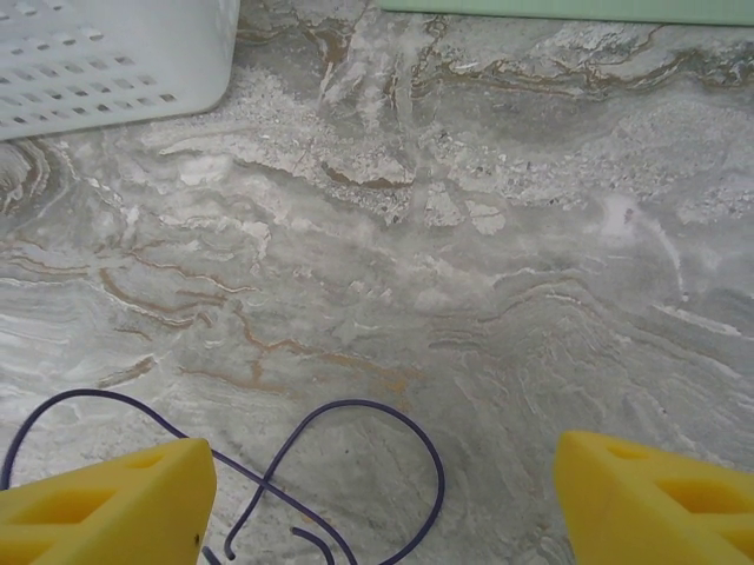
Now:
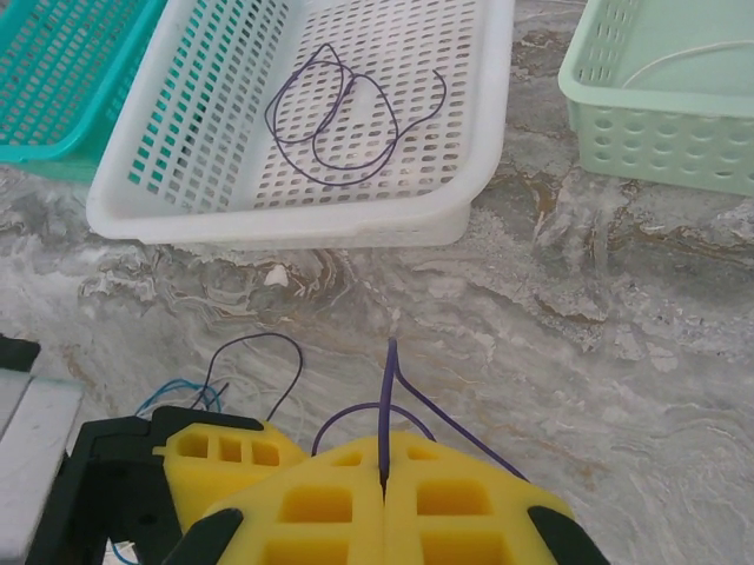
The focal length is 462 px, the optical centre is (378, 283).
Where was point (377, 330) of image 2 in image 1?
[105, 240]
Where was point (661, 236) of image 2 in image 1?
[475, 73]
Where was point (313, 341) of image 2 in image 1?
[7, 272]
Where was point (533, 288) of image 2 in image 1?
[319, 155]
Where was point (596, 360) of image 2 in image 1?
[404, 233]
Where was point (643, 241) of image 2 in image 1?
[454, 83]
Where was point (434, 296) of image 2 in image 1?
[187, 183]
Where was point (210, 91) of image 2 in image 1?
out of view
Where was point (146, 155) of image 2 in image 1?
out of view
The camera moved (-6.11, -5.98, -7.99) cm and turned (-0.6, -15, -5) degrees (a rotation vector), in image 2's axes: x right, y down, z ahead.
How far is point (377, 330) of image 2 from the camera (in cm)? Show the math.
Match in image 1: (105, 240)
Lens distortion: small
Without the rotation = (105, 240) rotated by (0.6, 15, 5) degrees = (253, 224)
Parallax in x = 253 − 377 = -124 px
Pixels from centre = 253 − 378 = -125 px
Depth = (focal length × move right − pixels from centre × move ahead) / parallax = (462 × (-6.11) − (-125) × (-7.99)) / (-124) = (-2822.82 − 998.75) / (-124) = -3821.57 / (-124) = 30.8 cm
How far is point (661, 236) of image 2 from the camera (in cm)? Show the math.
Match in image 1: (475, 73)
Lens distortion: small
Without the rotation = (475, 73) rotated by (0.6, 15, 5) degrees = (634, 61)
Parallax in y = 61 − 236 = -175 px
Pixels from centre = 61 − 283 = -222 px
Depth = (focal length × move down − pixels from centre × move ahead) / parallax = (462 × (-5.98) − (-222) × (-7.99)) / (-175) = (-2762.76 − 1773.78) / (-175) = -4536.54 / (-175) = 25.9 cm
